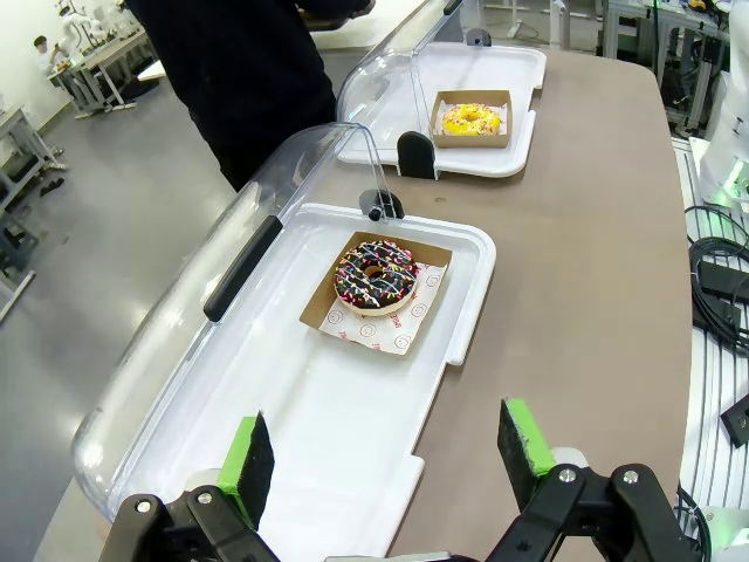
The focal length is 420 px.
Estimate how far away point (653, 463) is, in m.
0.323
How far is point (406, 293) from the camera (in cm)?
45.9
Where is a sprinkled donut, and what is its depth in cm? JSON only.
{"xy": [376, 274], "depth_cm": 46.9}
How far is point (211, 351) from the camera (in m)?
0.488
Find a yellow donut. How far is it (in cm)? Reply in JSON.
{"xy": [469, 120], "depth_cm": 63.9}
